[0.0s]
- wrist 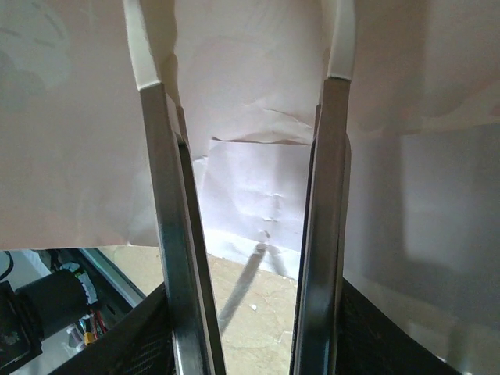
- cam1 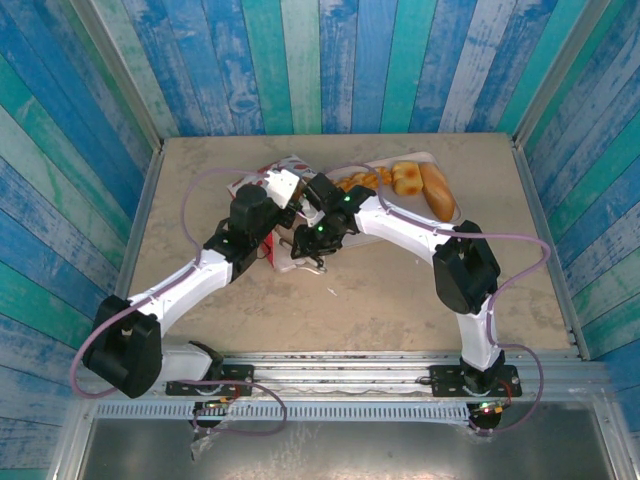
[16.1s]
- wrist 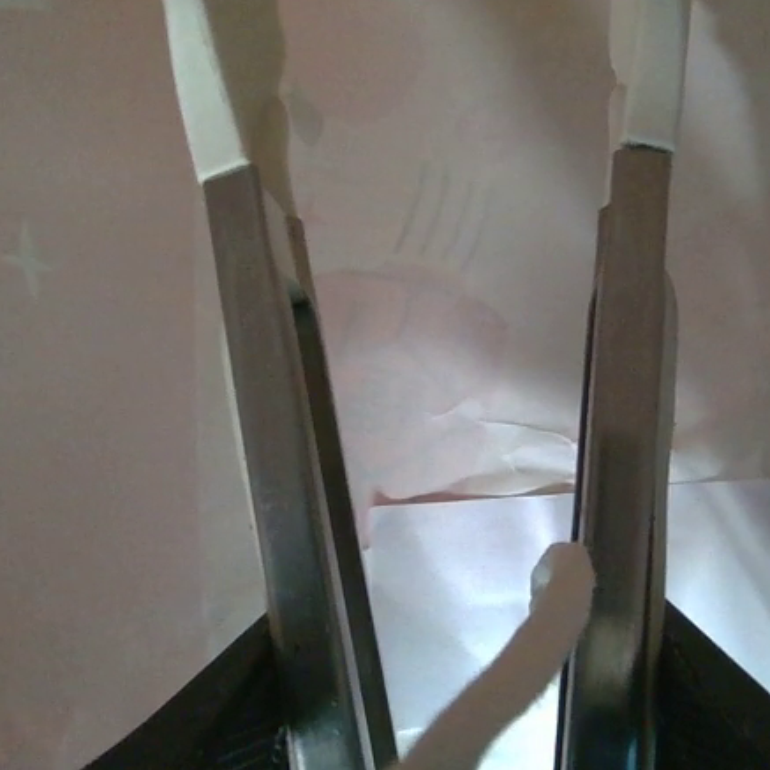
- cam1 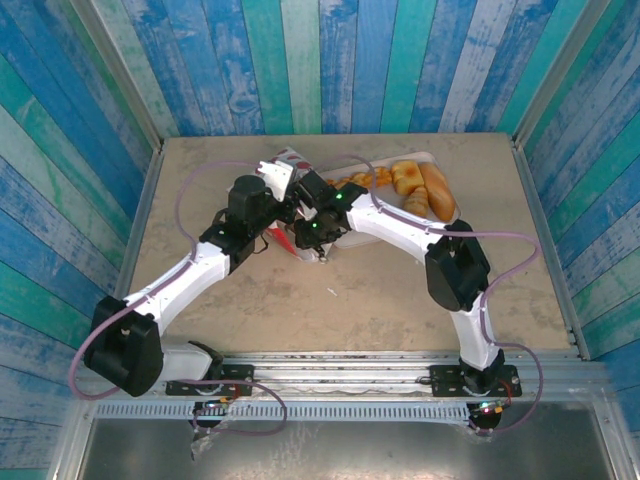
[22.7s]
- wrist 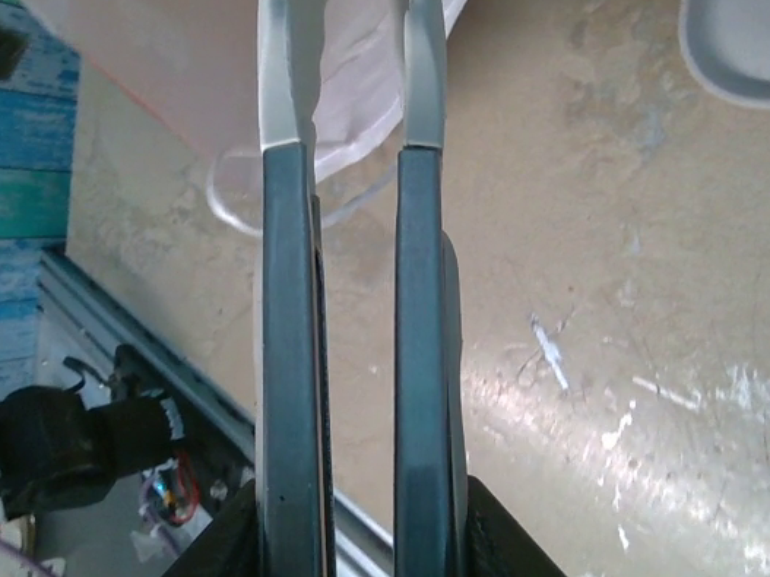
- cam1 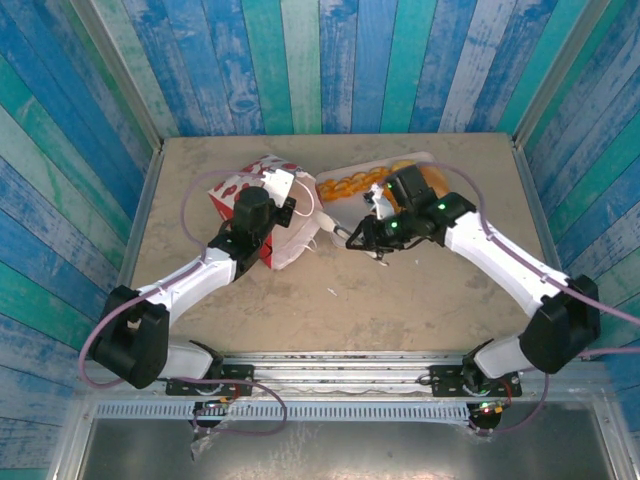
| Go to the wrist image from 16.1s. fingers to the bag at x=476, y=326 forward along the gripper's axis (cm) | 9.7 |
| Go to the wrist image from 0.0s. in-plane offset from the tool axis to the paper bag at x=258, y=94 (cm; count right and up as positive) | [+0.2, +3.6] |
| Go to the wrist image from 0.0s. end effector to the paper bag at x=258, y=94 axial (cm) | 12.0 |
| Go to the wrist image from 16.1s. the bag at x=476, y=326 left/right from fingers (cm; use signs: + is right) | +0.2 |
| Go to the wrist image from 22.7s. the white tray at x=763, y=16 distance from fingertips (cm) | 22.2 |
